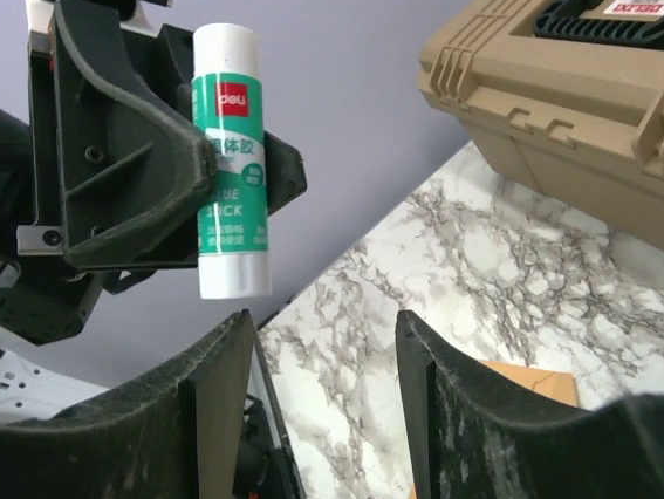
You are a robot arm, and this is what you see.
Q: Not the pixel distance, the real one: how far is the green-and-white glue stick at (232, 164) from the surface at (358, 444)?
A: 48.0 cm
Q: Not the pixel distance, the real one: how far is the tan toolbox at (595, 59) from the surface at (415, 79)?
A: 40.1 cm
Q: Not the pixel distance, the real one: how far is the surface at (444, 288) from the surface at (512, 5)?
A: 32.3 cm
